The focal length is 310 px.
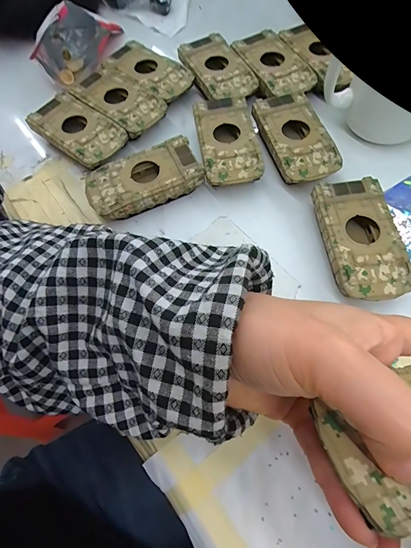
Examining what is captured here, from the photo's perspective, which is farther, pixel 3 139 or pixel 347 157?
pixel 3 139

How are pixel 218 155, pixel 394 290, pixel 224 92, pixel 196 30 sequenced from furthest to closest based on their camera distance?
pixel 196 30 → pixel 224 92 → pixel 218 155 → pixel 394 290

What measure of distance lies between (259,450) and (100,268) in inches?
5.75

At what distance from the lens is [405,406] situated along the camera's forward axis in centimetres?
9.2

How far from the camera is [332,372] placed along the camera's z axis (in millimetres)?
99

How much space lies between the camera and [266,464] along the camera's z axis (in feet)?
0.626

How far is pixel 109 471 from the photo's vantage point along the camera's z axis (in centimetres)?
33.0

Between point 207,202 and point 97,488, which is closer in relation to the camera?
point 207,202

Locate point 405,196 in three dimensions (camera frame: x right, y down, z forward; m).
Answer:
(0.169, -0.066, 0.264)

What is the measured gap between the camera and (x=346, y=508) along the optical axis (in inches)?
4.53

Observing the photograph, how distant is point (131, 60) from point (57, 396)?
0.331 meters

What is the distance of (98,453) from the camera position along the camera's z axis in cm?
33.7

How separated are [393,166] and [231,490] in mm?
286

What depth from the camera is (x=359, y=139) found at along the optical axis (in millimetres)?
293

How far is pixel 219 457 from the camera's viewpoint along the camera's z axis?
193 mm

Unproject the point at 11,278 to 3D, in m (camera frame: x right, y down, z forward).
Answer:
(-0.110, 0.002, 0.177)

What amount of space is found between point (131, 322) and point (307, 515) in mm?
156

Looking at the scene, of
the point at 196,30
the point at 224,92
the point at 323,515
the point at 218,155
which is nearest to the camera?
the point at 323,515

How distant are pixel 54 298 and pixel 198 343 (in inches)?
3.28

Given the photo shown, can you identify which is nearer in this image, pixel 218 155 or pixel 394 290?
pixel 394 290

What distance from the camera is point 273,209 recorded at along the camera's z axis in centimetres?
27.2

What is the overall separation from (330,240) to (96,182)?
0.197m

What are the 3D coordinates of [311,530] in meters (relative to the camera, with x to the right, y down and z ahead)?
(0.060, 0.146, 0.177)
